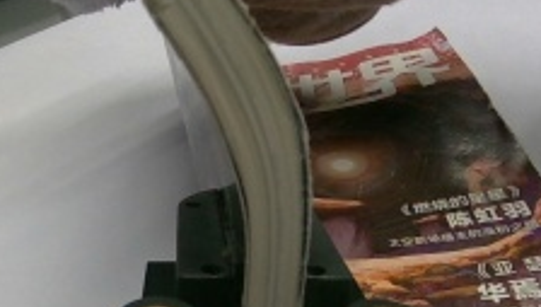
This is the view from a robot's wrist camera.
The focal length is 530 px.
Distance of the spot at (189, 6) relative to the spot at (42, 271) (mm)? About 167 millimetres, straight-line.
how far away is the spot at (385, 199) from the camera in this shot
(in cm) I'd say 20.6 centimetres.
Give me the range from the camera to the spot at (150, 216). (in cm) Looks like 21.9 centimetres.
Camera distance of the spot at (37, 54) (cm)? Depth: 40.9 centimetres.
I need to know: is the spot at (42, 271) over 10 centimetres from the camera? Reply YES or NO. YES
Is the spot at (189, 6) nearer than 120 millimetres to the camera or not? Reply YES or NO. YES
